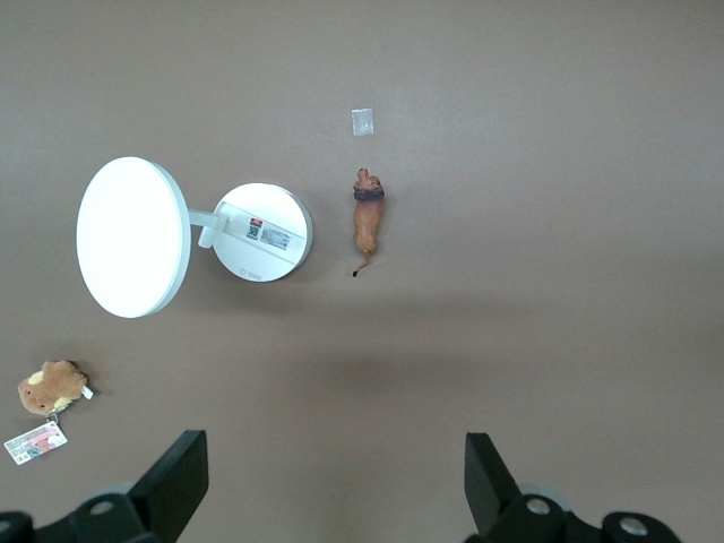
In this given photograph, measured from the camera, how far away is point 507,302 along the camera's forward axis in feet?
1.791

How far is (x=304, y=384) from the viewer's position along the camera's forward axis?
0.579 meters

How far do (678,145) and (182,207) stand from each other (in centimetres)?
54.1

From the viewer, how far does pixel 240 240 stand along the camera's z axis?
0.526 meters

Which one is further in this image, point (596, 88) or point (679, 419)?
point (679, 419)

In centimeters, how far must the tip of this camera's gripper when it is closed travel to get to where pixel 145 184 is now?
23.6

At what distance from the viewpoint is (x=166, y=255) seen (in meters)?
0.297

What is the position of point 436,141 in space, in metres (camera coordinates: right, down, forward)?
(0.084, -0.160, 0.522)

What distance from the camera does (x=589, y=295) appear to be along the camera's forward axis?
538mm

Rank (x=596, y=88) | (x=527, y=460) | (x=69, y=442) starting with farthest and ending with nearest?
1. (x=69, y=442)
2. (x=527, y=460)
3. (x=596, y=88)

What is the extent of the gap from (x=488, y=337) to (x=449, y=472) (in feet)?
0.633

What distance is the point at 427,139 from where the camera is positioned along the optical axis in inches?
20.55

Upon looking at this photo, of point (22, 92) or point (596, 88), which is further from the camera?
point (22, 92)

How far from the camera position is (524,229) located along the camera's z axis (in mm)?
531

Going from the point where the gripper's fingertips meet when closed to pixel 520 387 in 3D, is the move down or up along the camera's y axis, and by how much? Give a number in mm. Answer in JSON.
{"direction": "down", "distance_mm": 80}

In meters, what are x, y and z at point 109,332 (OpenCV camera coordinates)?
(-0.345, 0.075, 0.587)

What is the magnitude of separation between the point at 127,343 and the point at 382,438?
1.204 feet

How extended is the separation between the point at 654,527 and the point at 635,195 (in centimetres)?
51.9

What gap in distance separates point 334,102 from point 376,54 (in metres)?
0.072

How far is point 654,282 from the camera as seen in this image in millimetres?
531

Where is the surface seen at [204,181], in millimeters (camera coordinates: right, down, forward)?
(-202, -119, 546)

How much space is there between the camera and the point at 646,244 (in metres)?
0.524

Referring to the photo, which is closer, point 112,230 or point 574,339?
point 112,230

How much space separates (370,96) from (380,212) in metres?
0.143

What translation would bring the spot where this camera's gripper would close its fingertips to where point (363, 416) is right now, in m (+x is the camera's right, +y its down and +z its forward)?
(0.008, 0.124, 0.417)

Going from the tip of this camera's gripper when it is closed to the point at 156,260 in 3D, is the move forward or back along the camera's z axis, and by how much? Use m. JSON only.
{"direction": "forward", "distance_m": 0.137}

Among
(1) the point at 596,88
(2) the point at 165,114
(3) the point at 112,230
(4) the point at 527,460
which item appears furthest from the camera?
(4) the point at 527,460
